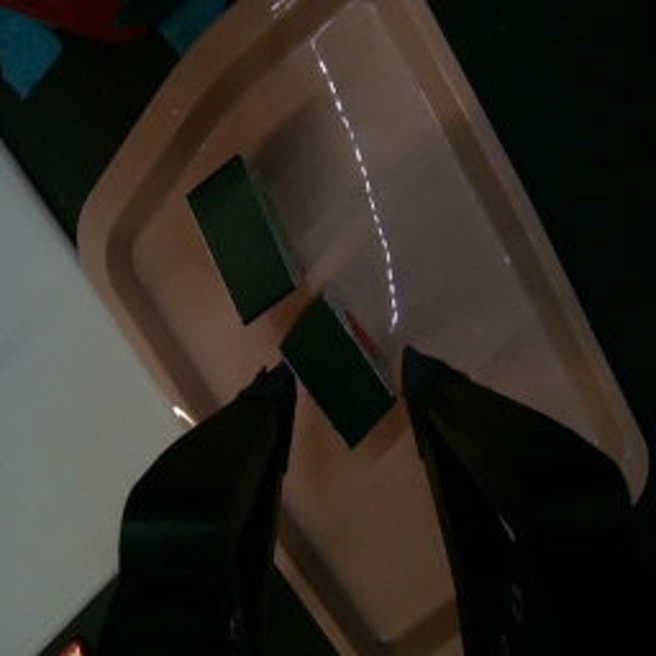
Guess how far the pink tray @ column 449, row 180 is from the lens. (in mm) Answer in JSON.
Answer:
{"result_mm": 160}
Checking: how far is the spot at column 142, row 208 from my camera right now? (in mm) Answer in JSON.
Answer:
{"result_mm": 155}
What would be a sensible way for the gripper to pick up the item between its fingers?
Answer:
Squeeze gently on opposite sides.
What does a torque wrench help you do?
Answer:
It helps you tighten a bolt or nut to a specific torque.
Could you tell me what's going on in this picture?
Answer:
A dark two-fingered gripper reaches over a pinkish-tan tray where two dark green, box-shaped objects are lying.
Roughly how far is the pink tray @ column 449, row 180 from the spot at column 142, row 208 in the actual scene? (in mm) Answer in JSON.
Answer:
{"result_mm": 121}
Looking at this photo, what's the depth of the spot at column 142, row 280? (in mm) Answer in JSON.
Answer:
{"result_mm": 162}
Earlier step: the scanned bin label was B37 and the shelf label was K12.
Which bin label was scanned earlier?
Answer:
The scanned bin label was B37.
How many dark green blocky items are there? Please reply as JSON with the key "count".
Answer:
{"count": 2}
